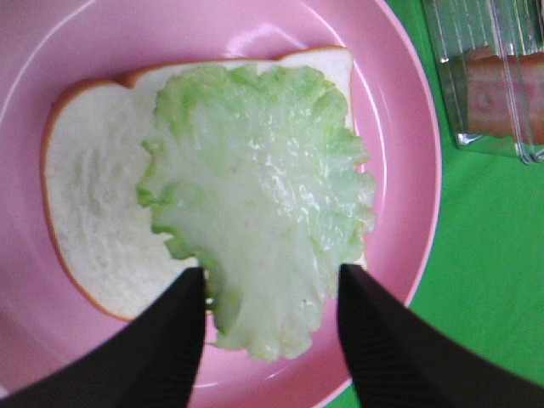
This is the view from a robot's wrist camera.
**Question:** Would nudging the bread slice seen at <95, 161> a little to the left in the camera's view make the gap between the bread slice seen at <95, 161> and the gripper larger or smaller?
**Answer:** Larger.

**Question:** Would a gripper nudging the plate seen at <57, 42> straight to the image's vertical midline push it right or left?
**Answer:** Right.

